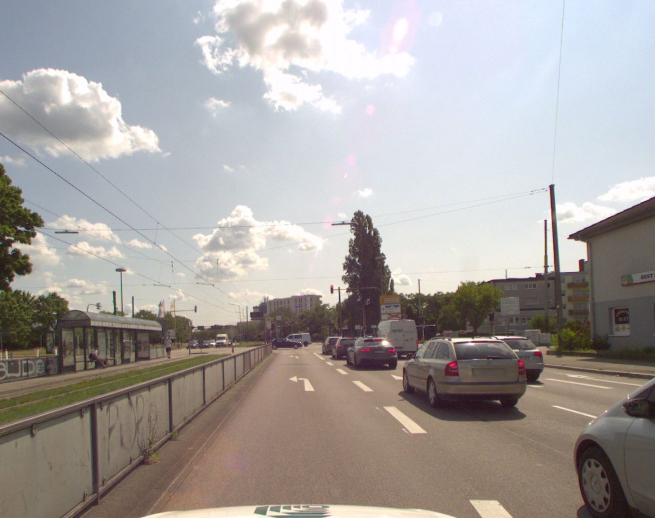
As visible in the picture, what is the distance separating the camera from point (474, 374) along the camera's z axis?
28.8 ft

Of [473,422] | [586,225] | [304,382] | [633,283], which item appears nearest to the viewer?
[473,422]

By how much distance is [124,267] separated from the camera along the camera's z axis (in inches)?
2520

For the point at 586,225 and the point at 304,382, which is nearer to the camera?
the point at 304,382

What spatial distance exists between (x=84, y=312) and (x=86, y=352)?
3705mm

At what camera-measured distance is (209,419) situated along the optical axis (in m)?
7.59

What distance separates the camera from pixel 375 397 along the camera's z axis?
1084cm

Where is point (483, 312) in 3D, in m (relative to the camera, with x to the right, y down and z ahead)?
(26.55, 9.54, 82.11)

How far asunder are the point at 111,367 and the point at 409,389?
62.6 ft

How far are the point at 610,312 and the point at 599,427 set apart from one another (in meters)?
25.4

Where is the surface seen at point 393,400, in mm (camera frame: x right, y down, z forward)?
(1462, 3215, 10297)

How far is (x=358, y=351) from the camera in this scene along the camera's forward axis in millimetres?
21161

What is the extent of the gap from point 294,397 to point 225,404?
207cm

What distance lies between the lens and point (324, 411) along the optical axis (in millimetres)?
8988

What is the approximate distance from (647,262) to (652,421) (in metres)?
24.0

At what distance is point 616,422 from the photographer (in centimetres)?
357

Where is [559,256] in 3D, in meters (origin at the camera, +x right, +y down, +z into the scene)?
(15.97, 0.11, 34.22)

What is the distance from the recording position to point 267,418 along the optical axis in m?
8.18

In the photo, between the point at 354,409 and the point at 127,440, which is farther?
the point at 354,409

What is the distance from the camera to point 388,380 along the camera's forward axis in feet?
48.9

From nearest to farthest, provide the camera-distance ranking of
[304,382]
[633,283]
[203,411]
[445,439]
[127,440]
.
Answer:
[127,440] < [445,439] < [203,411] < [304,382] < [633,283]

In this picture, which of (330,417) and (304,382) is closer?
(330,417)

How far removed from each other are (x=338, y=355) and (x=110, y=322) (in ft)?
46.0
